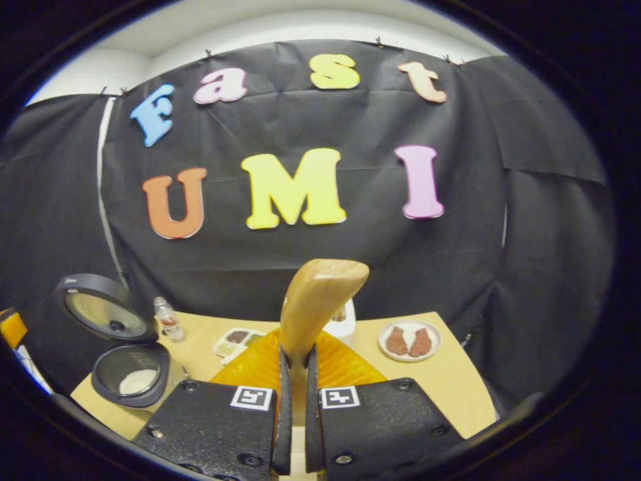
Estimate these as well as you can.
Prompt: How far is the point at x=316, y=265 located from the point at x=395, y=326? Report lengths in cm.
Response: 67.8 cm

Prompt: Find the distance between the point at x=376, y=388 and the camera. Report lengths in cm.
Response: 6.2 cm

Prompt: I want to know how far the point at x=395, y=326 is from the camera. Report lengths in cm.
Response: 63.6 cm

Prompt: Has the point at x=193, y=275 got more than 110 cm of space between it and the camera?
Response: nope

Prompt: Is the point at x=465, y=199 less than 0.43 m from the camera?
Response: nope

